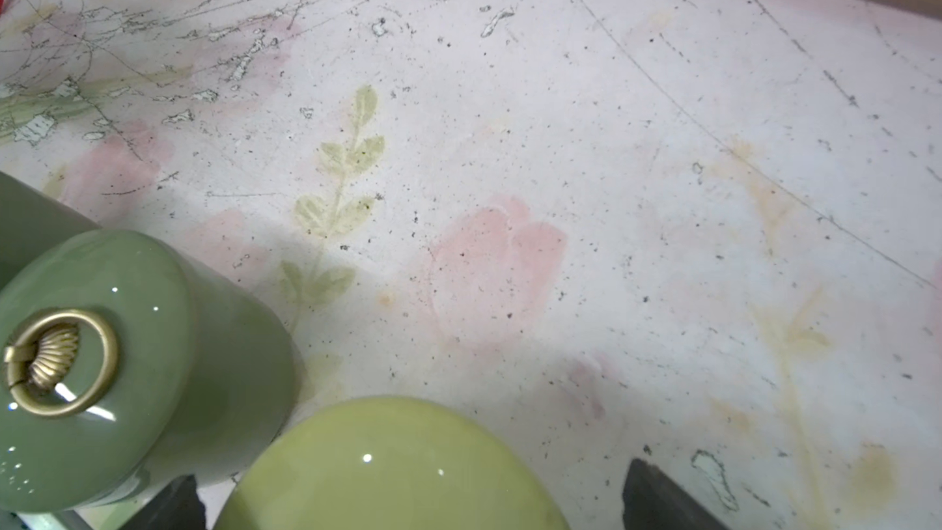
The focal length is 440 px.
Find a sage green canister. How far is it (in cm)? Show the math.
Location: (129, 375)
Endpoints: (91, 232), (143, 490)
Span in the image = sqrt((143 - 91)^2 + (490 - 232)^2) = 263 px
Real span ≈ 7.3 cm
Distance from the camera = focal length * real span / span in the image = 440 * 7.3 / 263 = 12.2 cm
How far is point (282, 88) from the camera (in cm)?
25.1
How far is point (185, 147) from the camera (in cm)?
24.9
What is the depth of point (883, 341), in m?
0.15
